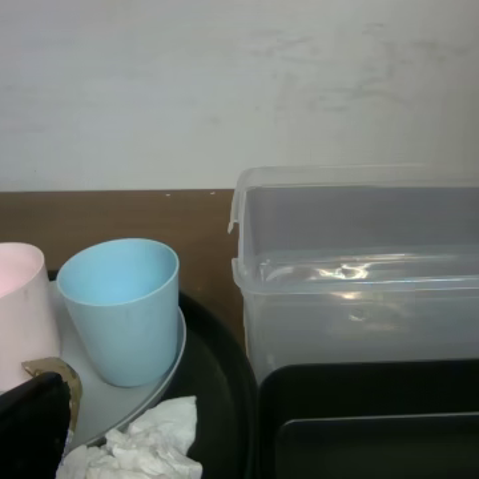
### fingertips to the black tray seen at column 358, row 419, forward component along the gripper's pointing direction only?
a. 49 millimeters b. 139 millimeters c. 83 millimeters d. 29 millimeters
b.

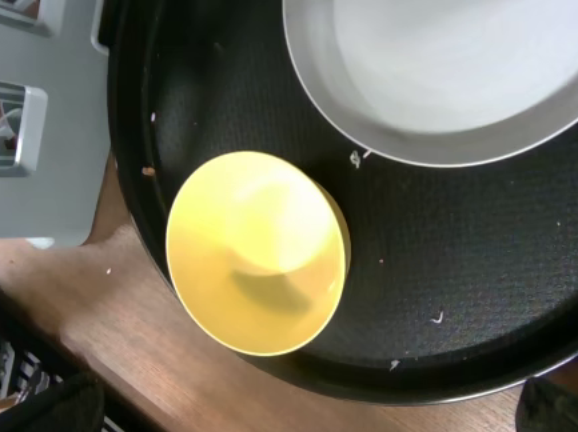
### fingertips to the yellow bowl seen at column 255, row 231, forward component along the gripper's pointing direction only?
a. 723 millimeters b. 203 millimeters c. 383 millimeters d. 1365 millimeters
b.

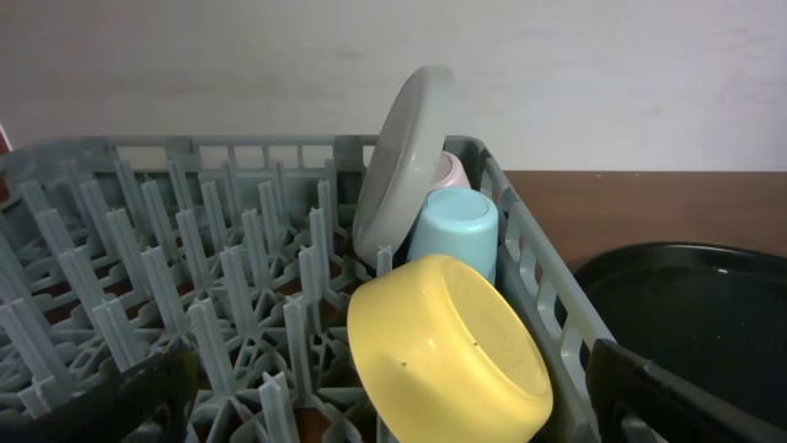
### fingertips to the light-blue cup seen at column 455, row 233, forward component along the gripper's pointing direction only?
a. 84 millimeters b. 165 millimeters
b.

